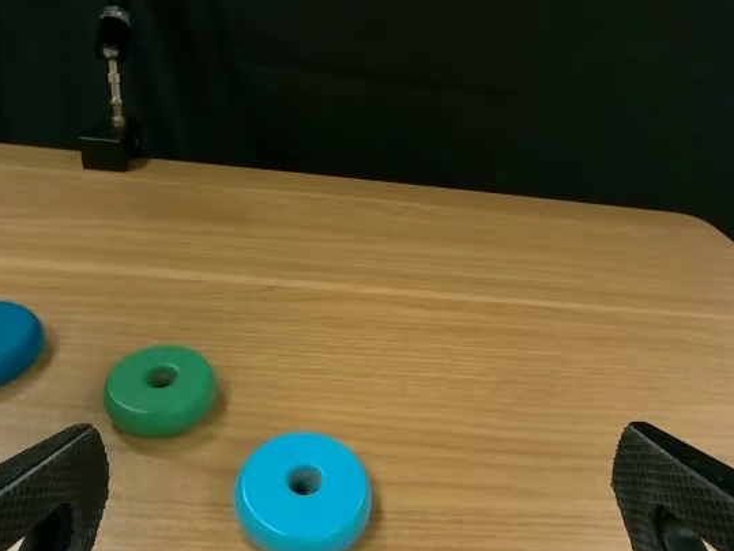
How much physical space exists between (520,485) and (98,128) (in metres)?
0.54

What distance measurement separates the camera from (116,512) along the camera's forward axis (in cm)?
24.0

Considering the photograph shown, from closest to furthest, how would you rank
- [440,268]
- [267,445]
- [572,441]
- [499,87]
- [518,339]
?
[267,445] < [572,441] < [518,339] < [440,268] < [499,87]

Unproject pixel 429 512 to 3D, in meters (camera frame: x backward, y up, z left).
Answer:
(-0.263, -0.117, -0.031)

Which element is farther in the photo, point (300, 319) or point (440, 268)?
point (440, 268)

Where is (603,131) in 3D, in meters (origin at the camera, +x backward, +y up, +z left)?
(-0.712, 0.196, -0.320)

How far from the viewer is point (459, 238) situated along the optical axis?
520 mm

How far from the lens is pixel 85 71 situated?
63.4 centimetres

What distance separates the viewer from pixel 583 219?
602 mm

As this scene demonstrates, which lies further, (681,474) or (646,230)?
(646,230)

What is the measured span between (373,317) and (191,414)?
0.516 feet

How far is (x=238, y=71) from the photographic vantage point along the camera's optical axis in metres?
0.66

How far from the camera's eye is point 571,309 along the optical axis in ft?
1.44

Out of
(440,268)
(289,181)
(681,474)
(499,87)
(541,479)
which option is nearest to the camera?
(681,474)

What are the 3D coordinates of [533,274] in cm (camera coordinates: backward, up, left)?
(-48.0, 0.1, -14.9)

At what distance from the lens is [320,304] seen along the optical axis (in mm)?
399

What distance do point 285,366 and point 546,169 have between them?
0.54 m

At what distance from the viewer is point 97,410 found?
0.941 feet

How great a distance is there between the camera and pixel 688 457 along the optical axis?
0.08 metres

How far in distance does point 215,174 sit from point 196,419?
0.36 metres

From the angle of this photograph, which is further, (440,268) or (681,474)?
(440,268)

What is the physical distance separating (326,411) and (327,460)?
0.05 m

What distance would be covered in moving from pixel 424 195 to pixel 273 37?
0.27 metres
